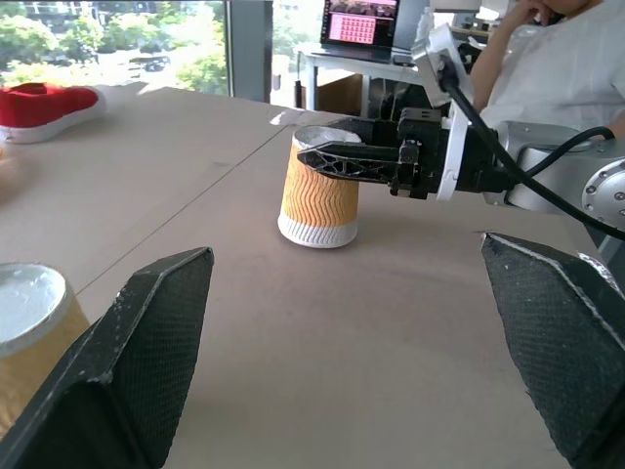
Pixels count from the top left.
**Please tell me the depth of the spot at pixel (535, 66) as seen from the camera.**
84.7 centimetres

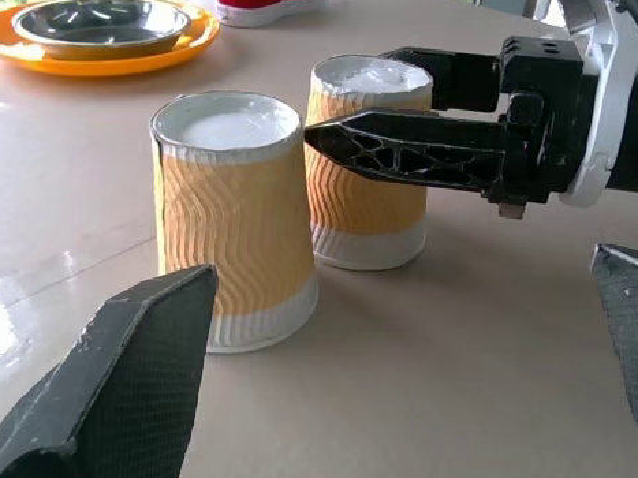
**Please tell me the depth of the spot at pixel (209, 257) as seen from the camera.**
20.8 centimetres

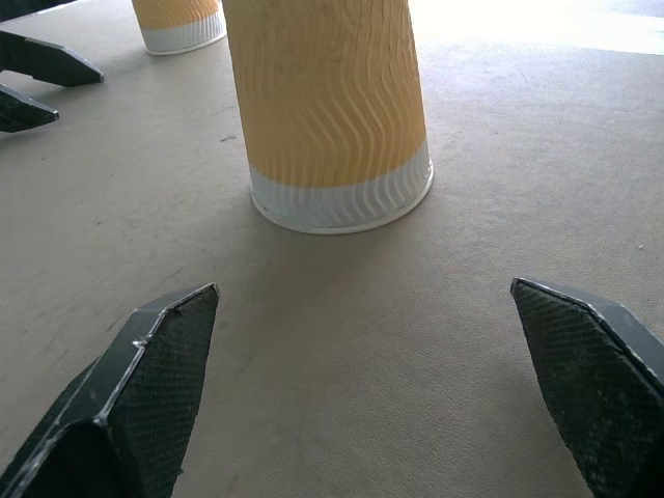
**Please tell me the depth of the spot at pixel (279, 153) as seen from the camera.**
14.1 centimetres

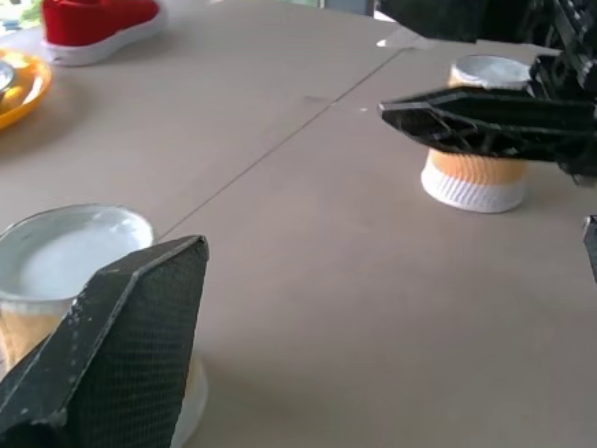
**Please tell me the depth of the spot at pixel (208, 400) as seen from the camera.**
24.5 centimetres

